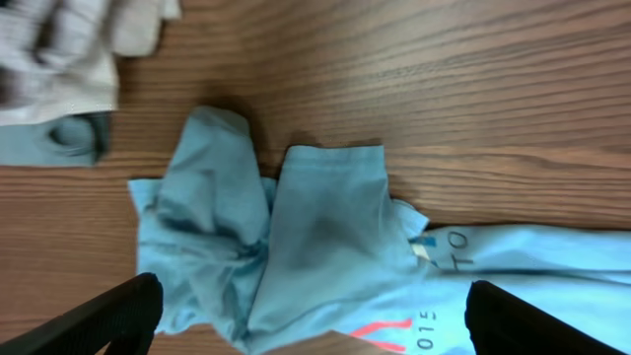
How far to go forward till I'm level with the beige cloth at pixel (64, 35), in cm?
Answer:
10.2 cm forward.
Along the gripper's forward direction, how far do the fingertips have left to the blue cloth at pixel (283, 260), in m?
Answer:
About 0.098 m, forward only.
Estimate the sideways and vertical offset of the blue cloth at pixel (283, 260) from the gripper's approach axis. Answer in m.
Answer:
The alignment correction needed for the blue cloth at pixel (283, 260) in the end effector's frame is 0.022 m to the left and 0.072 m down.
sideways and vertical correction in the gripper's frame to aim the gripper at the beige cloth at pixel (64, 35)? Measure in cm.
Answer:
Move 12.5 cm to the left and 6.6 cm up.
